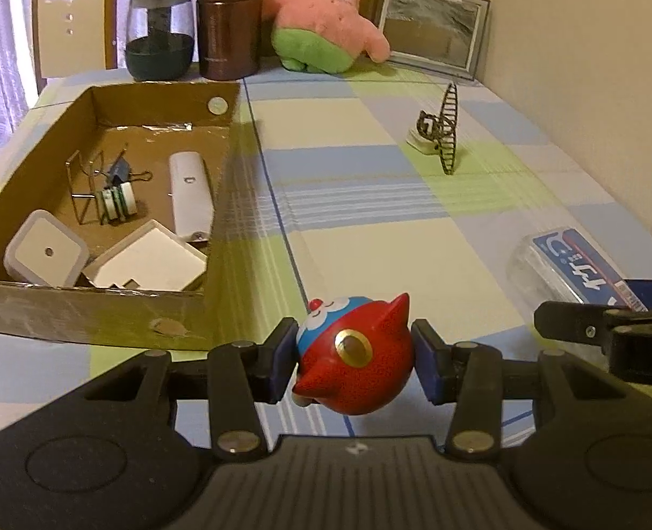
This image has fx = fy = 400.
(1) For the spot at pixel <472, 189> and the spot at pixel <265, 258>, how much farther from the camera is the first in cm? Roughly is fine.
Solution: 10
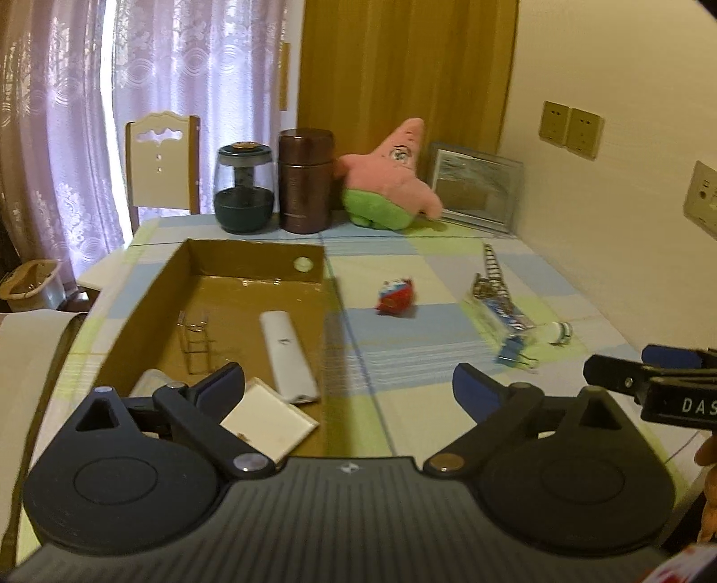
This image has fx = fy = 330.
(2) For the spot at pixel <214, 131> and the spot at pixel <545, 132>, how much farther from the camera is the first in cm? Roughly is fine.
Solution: 75
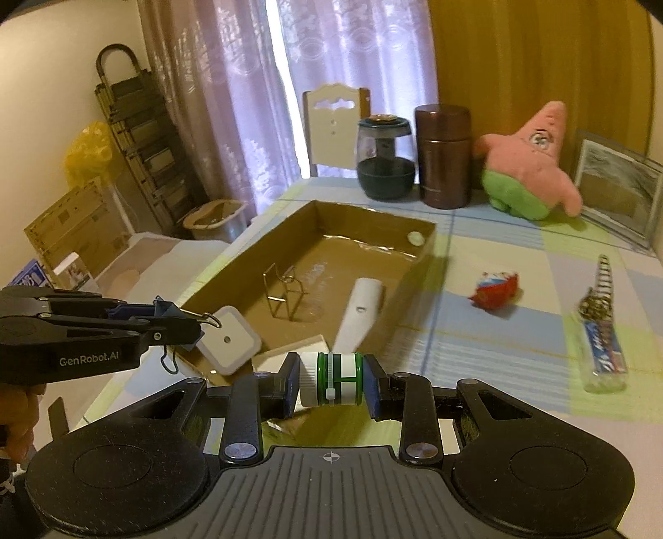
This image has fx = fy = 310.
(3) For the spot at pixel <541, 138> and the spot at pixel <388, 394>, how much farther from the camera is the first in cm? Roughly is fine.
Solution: 33
